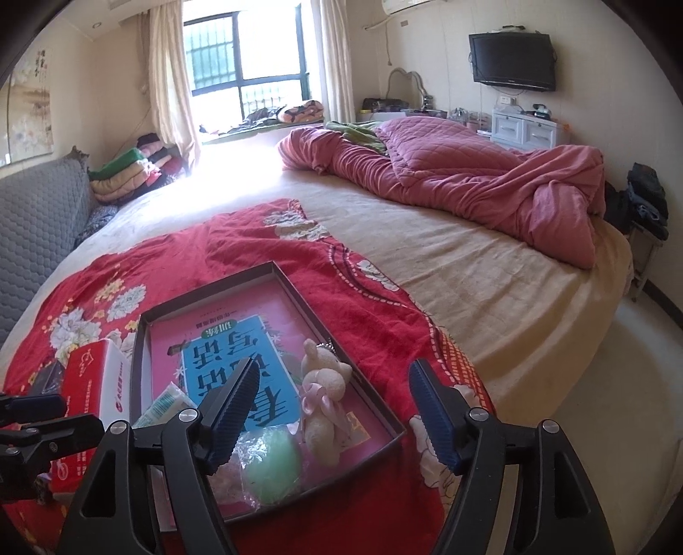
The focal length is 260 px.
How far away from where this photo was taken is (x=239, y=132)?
7.770 feet

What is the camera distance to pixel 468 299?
0.323m

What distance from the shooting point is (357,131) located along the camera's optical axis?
91.6 centimetres

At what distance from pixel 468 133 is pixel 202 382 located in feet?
3.364

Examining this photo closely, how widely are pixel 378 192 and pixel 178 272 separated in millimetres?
538

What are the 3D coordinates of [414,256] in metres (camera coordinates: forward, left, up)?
(0.411, -0.126, 0.057)

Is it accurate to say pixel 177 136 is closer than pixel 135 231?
No

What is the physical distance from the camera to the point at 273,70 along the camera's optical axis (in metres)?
2.560

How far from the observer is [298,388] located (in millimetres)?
242

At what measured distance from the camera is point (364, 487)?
160mm

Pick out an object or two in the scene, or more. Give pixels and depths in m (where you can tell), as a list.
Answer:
- long red tissue pack [91, 380]
- pink bow [311, 395]: 0.170 m
- green-patterned white roll [166, 403]: 0.172 m
- shallow dark box [205, 290]: 0.351 m

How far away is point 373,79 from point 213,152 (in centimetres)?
217.3

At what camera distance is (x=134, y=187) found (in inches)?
53.48

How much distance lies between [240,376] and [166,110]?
9.523 ft

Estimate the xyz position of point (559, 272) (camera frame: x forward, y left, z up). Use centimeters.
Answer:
(34.6, -40.0, 3.6)

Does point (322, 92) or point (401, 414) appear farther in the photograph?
point (322, 92)

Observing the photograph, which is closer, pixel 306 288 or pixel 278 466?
pixel 278 466

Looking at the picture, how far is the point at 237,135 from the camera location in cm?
236.7
